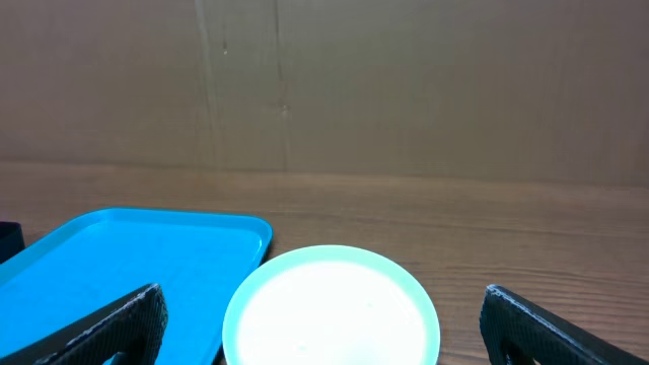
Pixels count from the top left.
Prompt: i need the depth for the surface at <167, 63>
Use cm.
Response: 61.3 cm

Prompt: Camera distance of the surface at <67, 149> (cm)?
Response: 73.1 cm

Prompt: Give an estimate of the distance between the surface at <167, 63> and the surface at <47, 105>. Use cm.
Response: 31.4 cm

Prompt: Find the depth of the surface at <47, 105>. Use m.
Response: 0.694 m

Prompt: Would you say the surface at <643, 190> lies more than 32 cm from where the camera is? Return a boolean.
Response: true

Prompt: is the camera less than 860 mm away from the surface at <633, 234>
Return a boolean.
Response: true

